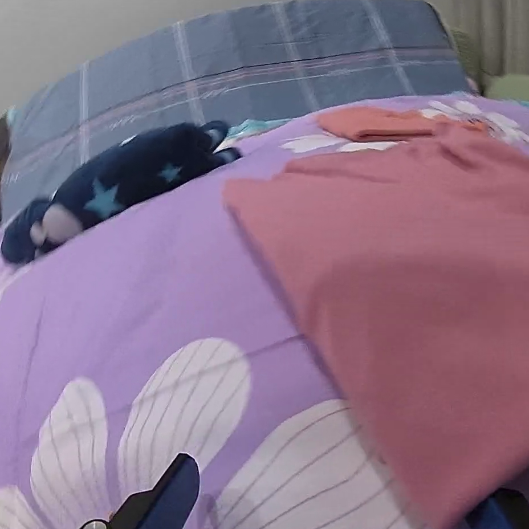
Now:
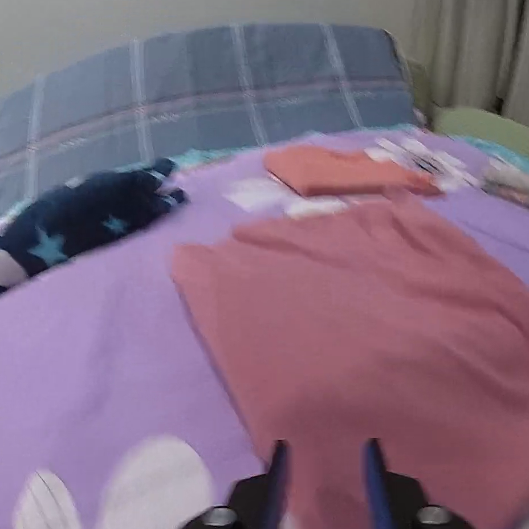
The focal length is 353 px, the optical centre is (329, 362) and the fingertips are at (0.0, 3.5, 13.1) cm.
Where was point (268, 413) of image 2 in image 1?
[317, 301]
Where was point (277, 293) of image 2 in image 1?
[330, 206]
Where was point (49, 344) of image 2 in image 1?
[101, 273]
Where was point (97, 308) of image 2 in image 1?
[150, 238]
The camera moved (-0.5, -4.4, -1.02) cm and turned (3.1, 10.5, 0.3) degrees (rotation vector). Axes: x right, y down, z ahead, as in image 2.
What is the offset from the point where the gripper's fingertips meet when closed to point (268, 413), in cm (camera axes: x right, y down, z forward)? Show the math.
In image 1: (317, 301)
Lens distortion: small
Without the rotation = (317, 301) rotated by (-3.1, -10.5, -0.3) degrees = (251, 320)
Shift in y = 320 − 413 = -93 px
Pixels from centre = 320 − 362 = -42 px
Depth = (focal length × move down − pixels from centre × move ahead) ÷ shift = (353 × (-4.4) − (-42) × (-1.02)) ÷ (-93) = (-1553.2 − 42.84) ÷ (-93) = -1596.04 ÷ (-93) = 17.2 cm
Right of the camera = (x − centre x) × depth ÷ focal length = (268 − 329) × 17.2 ÷ 353 = -3.0 cm
Down from the camera = (y − centre y) × depth ÷ focal length = (413 − 362) × 17.2 ÷ 353 = 2.5 cm
Offset = (right, down, depth) − fingertips = (-3.0, 2.5, 17.2) − (0.0, 3.5, 13.1) = (-3.0, -1.0, 4.1) cm
If I closed now, would that point be between the fingertips? no
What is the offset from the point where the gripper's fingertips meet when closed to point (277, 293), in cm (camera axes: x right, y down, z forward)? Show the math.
In image 1: (330, 206)
Lens distortion: too large to triangulate
Depth by eye ≈ 22.6 cm
Right of the camera = (x − centre x) × depth ÷ focal length = (277 − 329) × 22.6 ÷ 353 = -3.3 cm
Down from the camera = (y − centre y) × depth ÷ focal length = (293 − 362) × 22.6 ÷ 353 = -4.4 cm
Offset = (right, down, depth) − fingertips = (-3.3, -4.4, 22.6) − (0.0, 3.5, 13.1) = (-3.3, -7.9, 9.5) cm
If I closed now, would that point be between the fingertips? no
